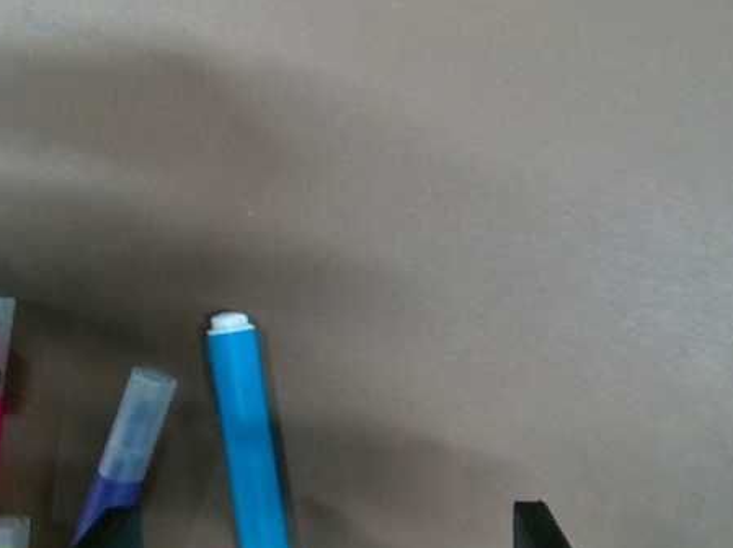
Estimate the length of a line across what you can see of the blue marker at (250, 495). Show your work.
Physical size ≈ 1.6 cm
Opposite edges: (232, 499), (283, 490)
Size in pixels = sqrt((283 - 232)^2 + (499 - 490)^2) = 52 px
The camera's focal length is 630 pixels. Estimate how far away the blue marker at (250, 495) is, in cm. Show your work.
Depth = focal length * physical size / size in pixels = 630 * 1.6 / 52 = 19.4 cm
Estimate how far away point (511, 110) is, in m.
0.20
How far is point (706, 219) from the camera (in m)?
0.20
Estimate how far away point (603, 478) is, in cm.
19.9
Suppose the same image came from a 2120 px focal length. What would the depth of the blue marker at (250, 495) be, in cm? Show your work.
Depth = focal length * physical size / size in pixels = 2120 * 1.6 / 52 = 65.2 cm
